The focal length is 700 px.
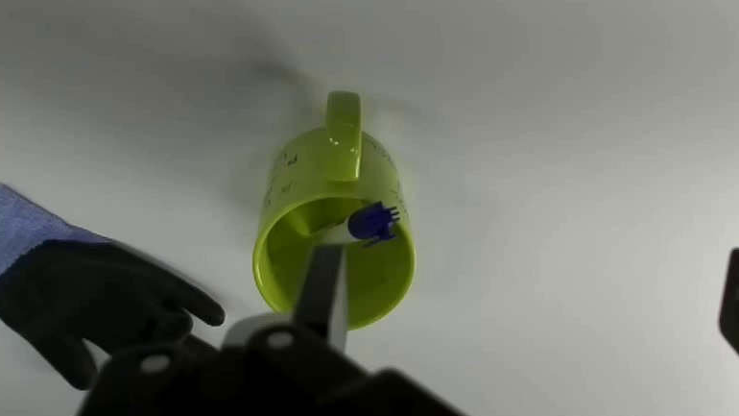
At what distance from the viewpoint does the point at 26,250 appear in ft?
1.48

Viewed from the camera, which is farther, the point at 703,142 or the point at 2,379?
the point at 2,379

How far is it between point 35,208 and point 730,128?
44.4 cm

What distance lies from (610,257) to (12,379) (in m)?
0.43

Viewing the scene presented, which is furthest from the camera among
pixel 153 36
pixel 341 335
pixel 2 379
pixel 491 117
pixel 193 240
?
pixel 2 379

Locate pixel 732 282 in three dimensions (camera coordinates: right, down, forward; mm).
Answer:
(81, 17, 153)

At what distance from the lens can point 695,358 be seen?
1.768ft

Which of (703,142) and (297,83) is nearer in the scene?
(297,83)

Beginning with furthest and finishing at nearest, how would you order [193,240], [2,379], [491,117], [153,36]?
[2,379] → [193,240] → [491,117] → [153,36]

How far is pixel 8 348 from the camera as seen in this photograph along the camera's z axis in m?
0.50

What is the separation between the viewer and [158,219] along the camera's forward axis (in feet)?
1.50

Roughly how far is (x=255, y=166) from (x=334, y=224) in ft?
0.22

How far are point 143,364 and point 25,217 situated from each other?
0.38 meters

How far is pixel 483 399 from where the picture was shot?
0.55 meters

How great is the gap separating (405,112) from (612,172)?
0.15 m

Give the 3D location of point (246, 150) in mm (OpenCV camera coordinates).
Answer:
(-75, -36, 437)

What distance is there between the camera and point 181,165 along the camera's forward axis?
440 millimetres

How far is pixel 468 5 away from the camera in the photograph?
0.40 meters

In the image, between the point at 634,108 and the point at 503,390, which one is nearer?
the point at 634,108

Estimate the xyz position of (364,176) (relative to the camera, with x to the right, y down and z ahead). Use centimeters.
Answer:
(-0.3, -1.7, 36.8)

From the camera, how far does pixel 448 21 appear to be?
406 mm

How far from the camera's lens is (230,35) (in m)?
0.40

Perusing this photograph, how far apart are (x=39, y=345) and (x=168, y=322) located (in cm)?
8.9
